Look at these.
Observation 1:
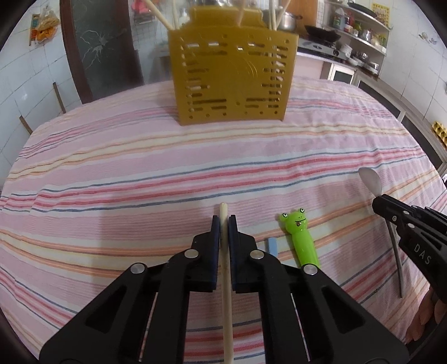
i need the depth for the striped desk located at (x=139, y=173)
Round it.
16 cm.

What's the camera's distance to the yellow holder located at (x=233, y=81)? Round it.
18 cm.

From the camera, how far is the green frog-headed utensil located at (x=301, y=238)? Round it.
12 cm.

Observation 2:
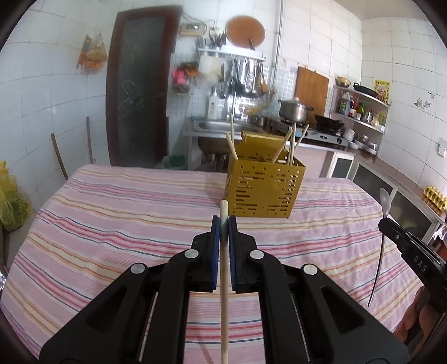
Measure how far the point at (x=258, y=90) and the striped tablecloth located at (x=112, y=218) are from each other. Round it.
149 cm.

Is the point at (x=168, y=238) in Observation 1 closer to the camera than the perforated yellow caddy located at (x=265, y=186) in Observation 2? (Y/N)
Y.

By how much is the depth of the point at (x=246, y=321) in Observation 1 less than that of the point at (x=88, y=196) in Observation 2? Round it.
24 cm.

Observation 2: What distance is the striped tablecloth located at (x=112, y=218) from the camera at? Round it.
29 cm.

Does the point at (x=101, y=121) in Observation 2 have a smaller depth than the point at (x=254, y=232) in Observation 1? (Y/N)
N.

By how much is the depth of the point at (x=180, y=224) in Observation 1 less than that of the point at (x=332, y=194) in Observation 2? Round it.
35 cm.

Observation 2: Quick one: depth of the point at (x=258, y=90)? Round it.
138 cm.

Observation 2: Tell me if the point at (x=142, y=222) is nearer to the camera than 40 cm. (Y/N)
Y.

